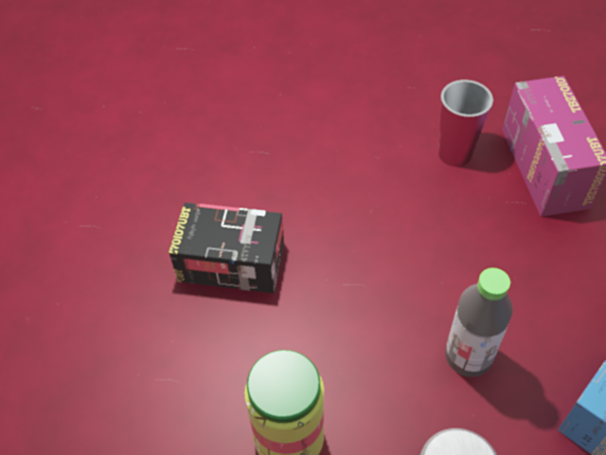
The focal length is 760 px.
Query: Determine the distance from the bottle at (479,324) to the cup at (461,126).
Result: My estimate is 31.3 cm.
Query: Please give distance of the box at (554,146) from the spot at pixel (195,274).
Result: approx 48.5 cm
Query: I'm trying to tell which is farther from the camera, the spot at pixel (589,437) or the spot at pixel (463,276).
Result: It would be the spot at pixel (463,276).
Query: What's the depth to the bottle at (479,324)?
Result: Looks like 79.4 cm.
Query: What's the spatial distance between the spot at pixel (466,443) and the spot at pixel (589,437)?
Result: Roughly 13.3 cm in a straight line.
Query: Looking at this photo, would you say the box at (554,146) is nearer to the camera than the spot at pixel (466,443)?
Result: Nope
